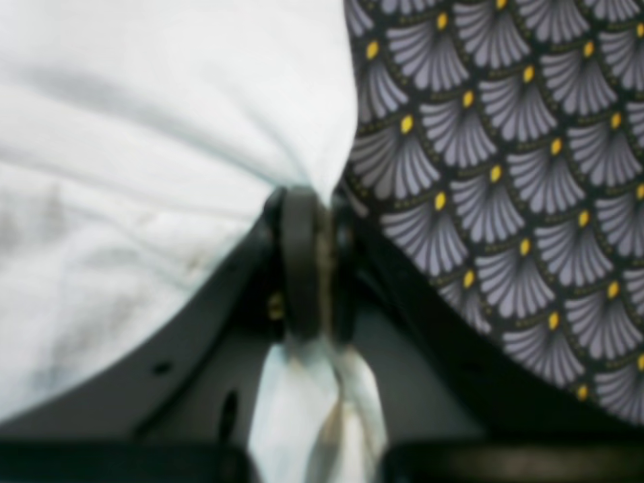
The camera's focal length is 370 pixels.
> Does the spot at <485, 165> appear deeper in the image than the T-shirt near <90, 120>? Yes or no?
Yes
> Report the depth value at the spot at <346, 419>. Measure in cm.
10.7 cm
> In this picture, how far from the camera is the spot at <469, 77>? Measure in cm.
13.1 cm
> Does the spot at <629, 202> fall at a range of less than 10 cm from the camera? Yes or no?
No
